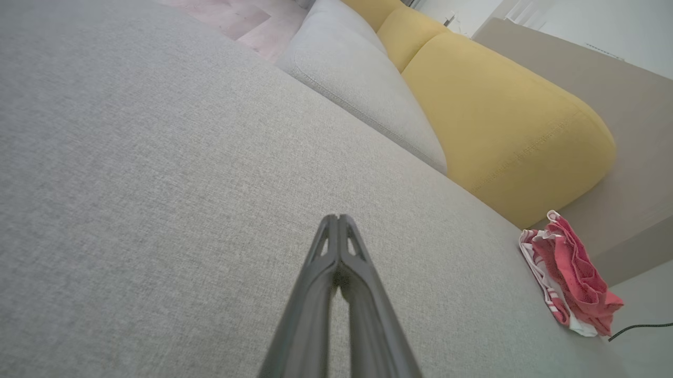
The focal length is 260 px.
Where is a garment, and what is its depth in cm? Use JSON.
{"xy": [570, 275], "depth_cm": 36.8}
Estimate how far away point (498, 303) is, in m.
0.297
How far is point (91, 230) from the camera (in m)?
0.130
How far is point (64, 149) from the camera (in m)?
0.144
